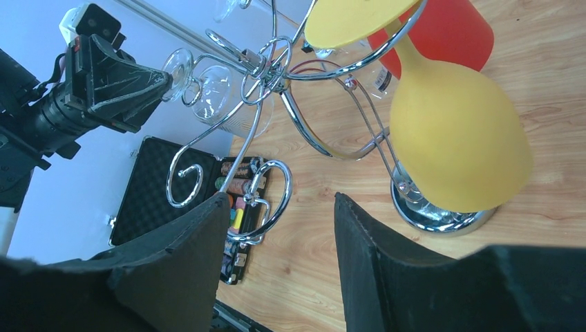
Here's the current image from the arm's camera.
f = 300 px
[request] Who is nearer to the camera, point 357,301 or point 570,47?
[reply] point 357,301
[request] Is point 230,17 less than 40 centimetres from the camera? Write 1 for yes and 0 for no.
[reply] 0
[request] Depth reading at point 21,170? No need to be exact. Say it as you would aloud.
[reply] thirty-three centimetres
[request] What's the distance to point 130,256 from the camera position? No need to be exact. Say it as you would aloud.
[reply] seven centimetres
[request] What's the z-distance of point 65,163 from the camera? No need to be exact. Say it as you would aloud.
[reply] seventy-one centimetres
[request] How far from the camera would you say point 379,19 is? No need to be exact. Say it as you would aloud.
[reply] twelve centimetres
